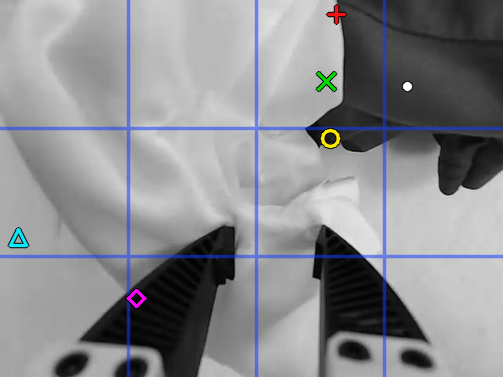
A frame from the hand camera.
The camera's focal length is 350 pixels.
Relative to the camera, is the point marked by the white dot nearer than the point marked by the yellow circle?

yes

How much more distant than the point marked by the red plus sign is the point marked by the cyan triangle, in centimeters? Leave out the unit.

11.6

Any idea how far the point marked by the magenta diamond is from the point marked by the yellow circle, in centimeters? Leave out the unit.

9.1

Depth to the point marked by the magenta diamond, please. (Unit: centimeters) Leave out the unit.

10.8

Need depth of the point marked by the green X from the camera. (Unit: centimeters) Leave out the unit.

10.8

